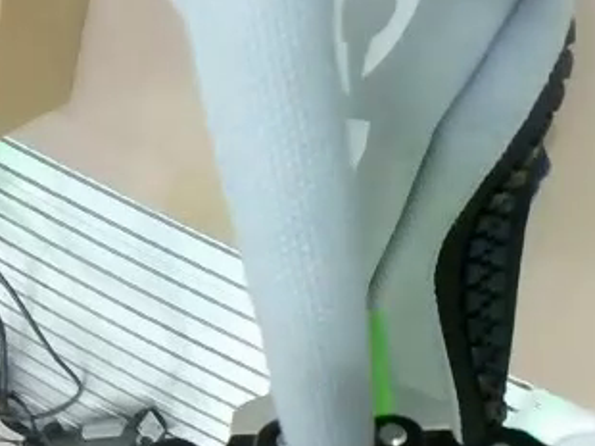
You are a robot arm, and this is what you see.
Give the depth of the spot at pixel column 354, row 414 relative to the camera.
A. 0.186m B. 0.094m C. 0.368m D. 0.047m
B. 0.094m
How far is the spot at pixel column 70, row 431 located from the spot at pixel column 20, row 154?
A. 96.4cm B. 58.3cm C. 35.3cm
C. 35.3cm
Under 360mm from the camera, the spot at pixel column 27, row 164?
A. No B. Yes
A. No
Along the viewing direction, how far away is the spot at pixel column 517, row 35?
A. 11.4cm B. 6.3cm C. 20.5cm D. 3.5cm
A. 11.4cm
